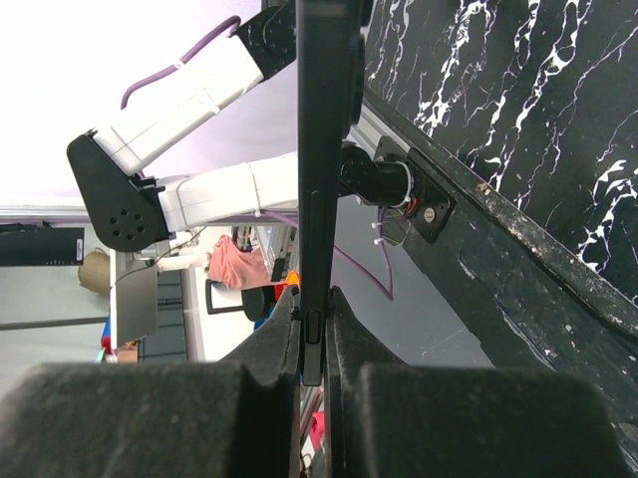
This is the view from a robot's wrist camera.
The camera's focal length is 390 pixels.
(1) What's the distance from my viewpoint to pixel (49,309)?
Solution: Around 2.854 meters
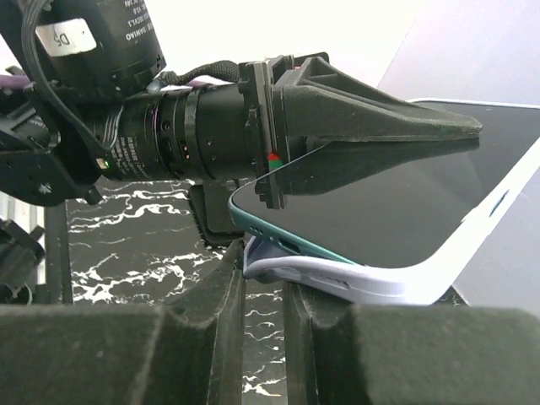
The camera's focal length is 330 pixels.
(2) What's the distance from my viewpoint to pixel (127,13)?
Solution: Around 0.157 meters
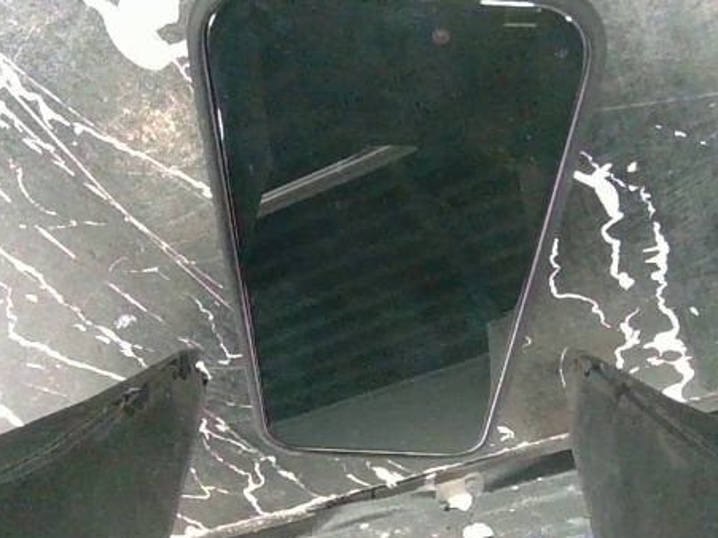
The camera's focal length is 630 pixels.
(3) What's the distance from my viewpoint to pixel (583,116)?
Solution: Around 0.119 meters
